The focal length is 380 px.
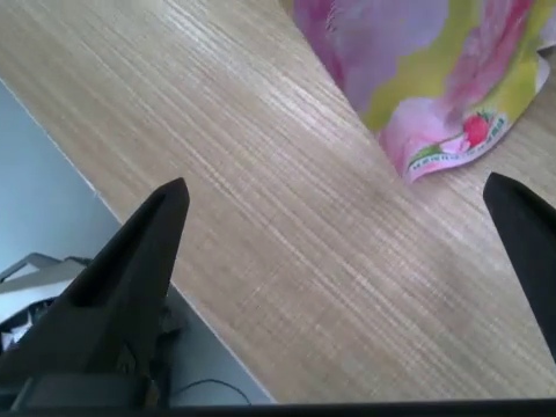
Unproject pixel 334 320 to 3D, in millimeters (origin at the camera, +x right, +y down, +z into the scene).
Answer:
(30, 59, 197)

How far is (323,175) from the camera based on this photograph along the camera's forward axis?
21.5 centimetres

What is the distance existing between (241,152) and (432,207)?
116mm

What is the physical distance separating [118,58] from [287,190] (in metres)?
0.169

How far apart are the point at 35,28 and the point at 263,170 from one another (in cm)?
24.2

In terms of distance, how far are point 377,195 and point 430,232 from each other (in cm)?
3.4

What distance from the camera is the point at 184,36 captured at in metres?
0.268

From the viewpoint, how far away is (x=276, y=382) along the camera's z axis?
0.664ft

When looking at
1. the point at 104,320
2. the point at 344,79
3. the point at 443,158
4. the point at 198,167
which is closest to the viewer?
the point at 104,320

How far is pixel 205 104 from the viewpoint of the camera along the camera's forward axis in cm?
25.1

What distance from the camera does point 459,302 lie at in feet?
0.587

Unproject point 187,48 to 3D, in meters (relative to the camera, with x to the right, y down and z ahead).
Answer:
(-0.062, -0.111, 0.265)

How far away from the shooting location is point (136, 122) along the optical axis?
0.266 meters

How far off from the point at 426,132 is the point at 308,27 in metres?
0.086

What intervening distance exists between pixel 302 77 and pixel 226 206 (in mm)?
92

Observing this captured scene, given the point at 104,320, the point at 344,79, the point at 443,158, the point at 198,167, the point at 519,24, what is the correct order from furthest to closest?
the point at 198,167 → the point at 443,158 → the point at 519,24 → the point at 344,79 → the point at 104,320

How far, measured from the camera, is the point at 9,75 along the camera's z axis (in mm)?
317

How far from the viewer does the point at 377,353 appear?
0.614 feet

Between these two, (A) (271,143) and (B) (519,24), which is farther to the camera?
(A) (271,143)

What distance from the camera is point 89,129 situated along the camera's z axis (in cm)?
27.8

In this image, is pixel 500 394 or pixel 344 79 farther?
pixel 500 394

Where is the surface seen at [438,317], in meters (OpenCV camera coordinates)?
(0.079, 0.054, 0.181)

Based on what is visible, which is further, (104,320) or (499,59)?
(499,59)
